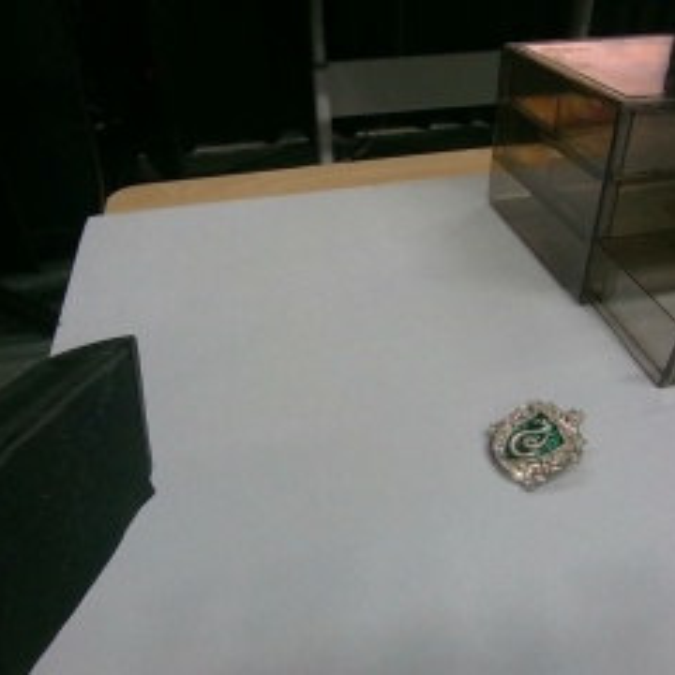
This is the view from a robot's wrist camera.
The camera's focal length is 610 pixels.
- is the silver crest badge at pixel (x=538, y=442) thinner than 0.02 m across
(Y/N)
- N
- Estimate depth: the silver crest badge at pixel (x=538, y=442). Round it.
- Its depth is about 24 cm.
